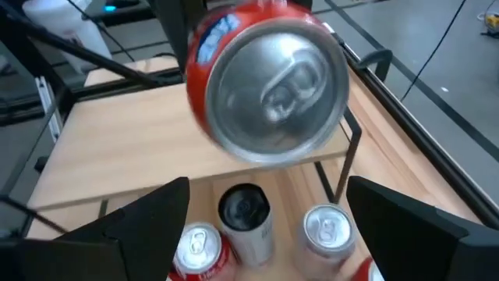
If the image were displayed upside down on a monitor, which of the silver-topped can at (205, 261) or the silver can at (245, 213) would a viewer see further up the screen?
a) the silver-topped can
b) the silver can
a)

If you crop this photo from the top edge downward, is the silver can at (245, 213) the last of the two to be cut away, compared with the silver-topped can at (205, 261)?
a) no
b) yes
a)

